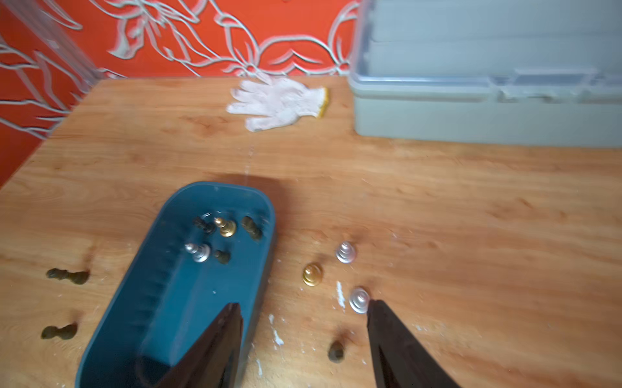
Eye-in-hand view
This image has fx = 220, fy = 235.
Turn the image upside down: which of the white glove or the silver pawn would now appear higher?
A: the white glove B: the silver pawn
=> B
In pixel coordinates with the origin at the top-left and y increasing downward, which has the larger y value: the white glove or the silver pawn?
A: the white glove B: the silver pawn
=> B
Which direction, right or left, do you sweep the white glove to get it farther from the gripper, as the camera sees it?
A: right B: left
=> B
